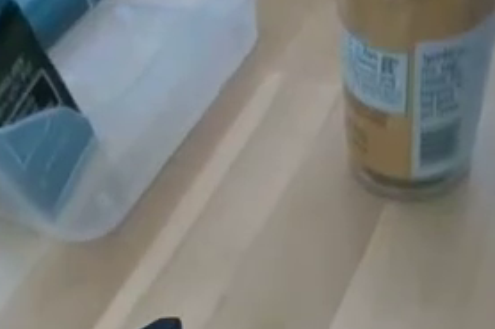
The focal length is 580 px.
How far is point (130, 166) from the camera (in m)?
0.30
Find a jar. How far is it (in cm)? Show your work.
Pixel: (424, 54)
Endpoints: (342, 57), (492, 57)
Span in pixels = 492 - 342 = 150 px
Actual span ≈ 5.4 cm
Distance from the camera = focal length × actual span / span in pixels = 580 × 5.4 / 150 = 20.9 cm
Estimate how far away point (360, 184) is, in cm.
27.3
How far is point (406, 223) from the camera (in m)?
0.26
